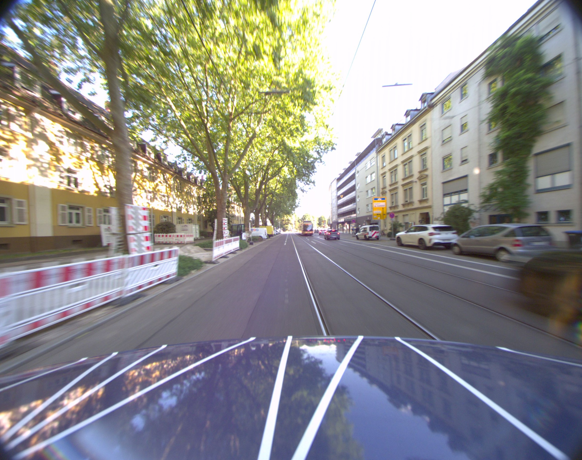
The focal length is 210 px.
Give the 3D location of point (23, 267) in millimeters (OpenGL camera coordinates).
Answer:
(-12524, -1762, -9707)

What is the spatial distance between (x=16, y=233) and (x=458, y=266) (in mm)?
24336

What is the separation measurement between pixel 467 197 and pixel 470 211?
257 centimetres

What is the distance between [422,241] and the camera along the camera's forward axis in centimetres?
1372

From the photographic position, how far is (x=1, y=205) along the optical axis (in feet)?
49.2

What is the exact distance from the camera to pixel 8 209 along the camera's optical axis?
12791mm

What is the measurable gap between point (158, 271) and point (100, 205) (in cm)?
1803

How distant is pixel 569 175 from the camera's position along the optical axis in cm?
1167

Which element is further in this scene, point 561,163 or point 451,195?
point 451,195

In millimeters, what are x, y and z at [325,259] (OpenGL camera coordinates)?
(1838, -1559, -11203)

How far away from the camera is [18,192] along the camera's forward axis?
13157 mm

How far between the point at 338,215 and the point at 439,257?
57.0 m

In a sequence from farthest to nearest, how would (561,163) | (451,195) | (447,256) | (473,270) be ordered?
(451,195), (561,163), (447,256), (473,270)

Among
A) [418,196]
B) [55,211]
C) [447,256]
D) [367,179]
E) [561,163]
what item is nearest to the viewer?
[447,256]

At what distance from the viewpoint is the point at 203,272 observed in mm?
8817

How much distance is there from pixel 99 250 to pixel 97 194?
6.55 meters

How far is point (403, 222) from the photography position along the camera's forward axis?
2867 cm

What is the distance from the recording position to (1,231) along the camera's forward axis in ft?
40.4

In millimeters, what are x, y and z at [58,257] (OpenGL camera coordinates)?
(-13780, -1638, -12302)

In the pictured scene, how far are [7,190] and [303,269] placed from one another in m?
18.7

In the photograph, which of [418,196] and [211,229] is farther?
[211,229]

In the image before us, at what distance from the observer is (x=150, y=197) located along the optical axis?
2647 cm
